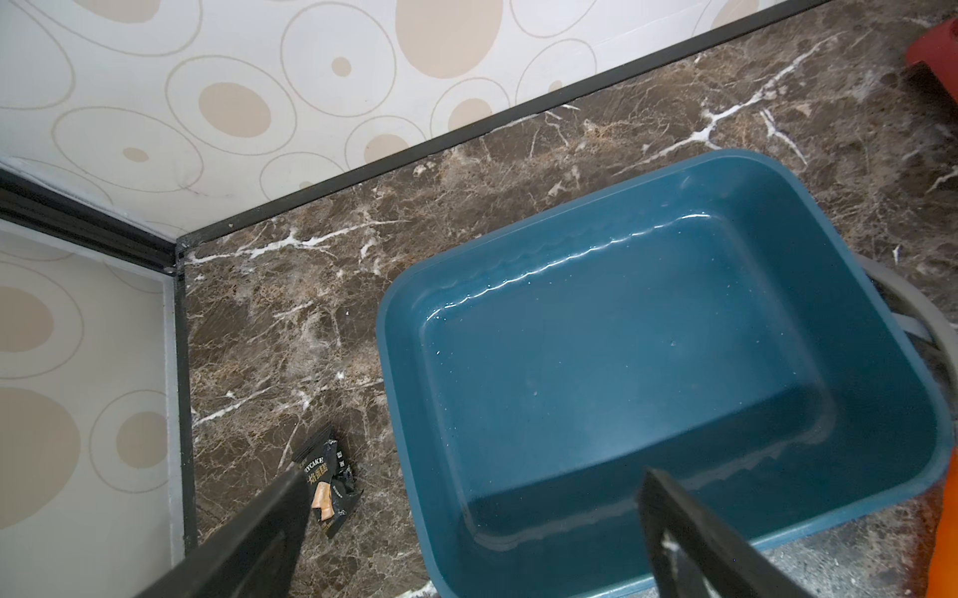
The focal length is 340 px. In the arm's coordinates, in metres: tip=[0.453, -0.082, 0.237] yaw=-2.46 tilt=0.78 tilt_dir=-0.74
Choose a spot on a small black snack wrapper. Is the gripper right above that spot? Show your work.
Small black snack wrapper: pixel (334, 493)
Spot straight below the gripper: (510, 433)
Offset right in the image: about -0.154 m
Offset up in the image: about -0.046 m
Image right, in the arm's axes = (cos(yaw), sin(yaw)) = (cos(-2.46), sin(-2.46)) = (-0.777, -0.630)
Image up, in the arm's axes = (-sin(yaw), cos(yaw)) = (0.630, -0.777)
Move = offset right * image right + offset up * image up = -0.154 * (-0.777, -0.630) + (-0.046) * (0.630, -0.777) = (0.091, 0.133) m
Target = tip + move = (0.453, -0.082) + (0.091, 0.133) = (0.544, 0.051) m
Distance to move = sqrt(0.091^2 + 0.133^2) = 0.161 m
Lined up (within 0.02 m)? 0.161 >= 0.02, so no
